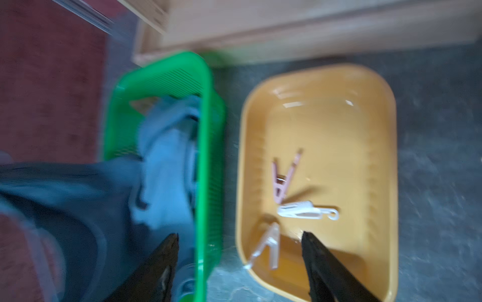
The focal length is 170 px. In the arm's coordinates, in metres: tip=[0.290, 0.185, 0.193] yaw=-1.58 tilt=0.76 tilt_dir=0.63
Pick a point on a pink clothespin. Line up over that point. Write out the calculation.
Pink clothespin: at (280, 184)
Going straight down, the gripper lands at: (298, 198)
Offset right in the picture ≈ -0.024 m
Offset up in the picture ≈ 0.020 m
Picture right, in the arm's axes = (cos(yaw), sin(yaw)) = (cos(-1.58), sin(-1.58)) = (-0.009, -1.000)
Picture up, in the arm's axes = (-sin(yaw), cos(yaw)) = (1.000, -0.009)
Move = offset right × picture right + offset up × picture up = -0.024 × (-0.009, -1.000) + 0.020 × (1.000, -0.009) = (0.020, 0.024) m
New position = tip + move = (0.290, 0.185) + (0.020, 0.024) = (0.310, 0.209) m
Distance to move = √(0.020² + 0.024²) = 0.031 m
Lined up to begin with (within 0.02 m)? 0.031 ≥ 0.02, so no
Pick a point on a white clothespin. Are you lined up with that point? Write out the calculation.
White clothespin: at (302, 209)
Going straight down, the gripper lands at: (298, 198)
Offset right in the picture ≈ 0.005 m
Offset up in the picture ≈ -0.011 m
Picture right, in the arm's axes = (cos(yaw), sin(yaw)) = (cos(-1.58), sin(-1.58)) = (-0.009, -1.000)
Picture up, in the arm's axes = (-sin(yaw), cos(yaw)) = (1.000, -0.009)
Move = offset right × picture right + offset up × picture up = 0.005 × (-0.009, -1.000) + (-0.011) × (1.000, -0.009) = (-0.011, -0.005) m
New position = tip + move = (0.290, 0.185) + (-0.011, -0.005) = (0.279, 0.180) m
Distance to move = √((-0.011)² + (-0.005)²) = 0.012 m
Lined up (within 0.02 m)? 0.012 < 0.02, so yes
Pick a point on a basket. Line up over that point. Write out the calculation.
Basket: at (178, 77)
Going straight down, the gripper lands at: (298, 198)
Offset right in the picture ≈ -0.188 m
Offset up in the picture ≈ 0.193 m
Picture right, in the arm's axes = (cos(yaw), sin(yaw)) = (cos(-1.58), sin(-1.58)) = (-0.009, -1.000)
Picture up, in the arm's axes = (-sin(yaw), cos(yaw)) = (1.000, -0.009)
Move = offset right × picture right + offset up × picture up = -0.188 × (-0.009, -1.000) + 0.193 × (1.000, -0.009) = (0.195, 0.186) m
New position = tip + move = (0.290, 0.185) + (0.195, 0.186) = (0.485, 0.371) m
Distance to move = √(0.195² + 0.186²) = 0.269 m
Lined up to begin with (within 0.02 m)? 0.269 ≥ 0.02, so no
